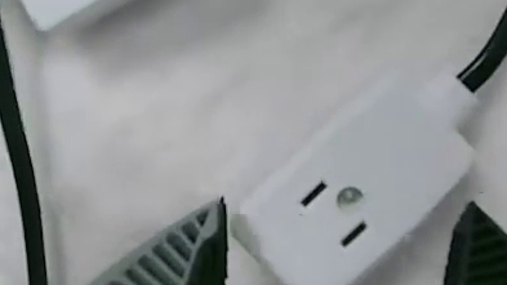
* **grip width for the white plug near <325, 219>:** 27 mm
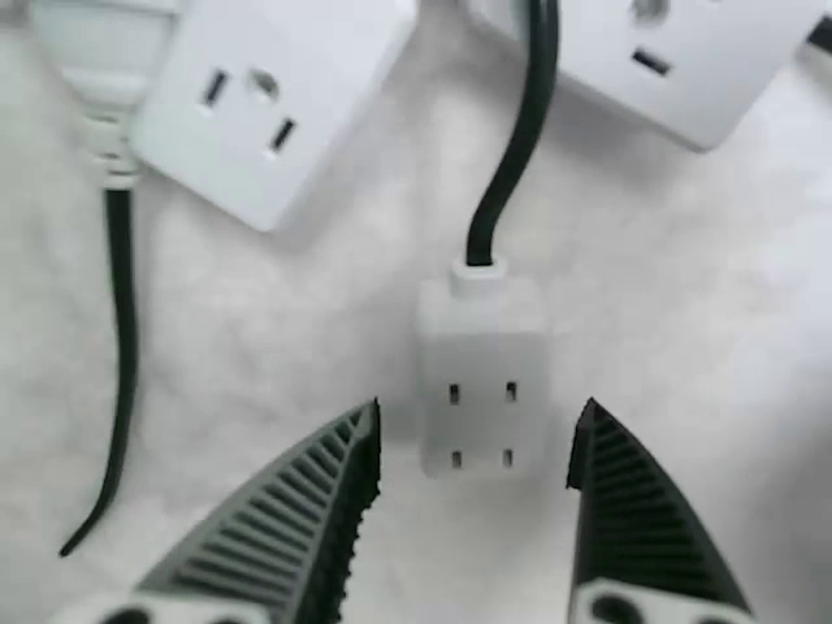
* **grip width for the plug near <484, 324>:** 23 mm
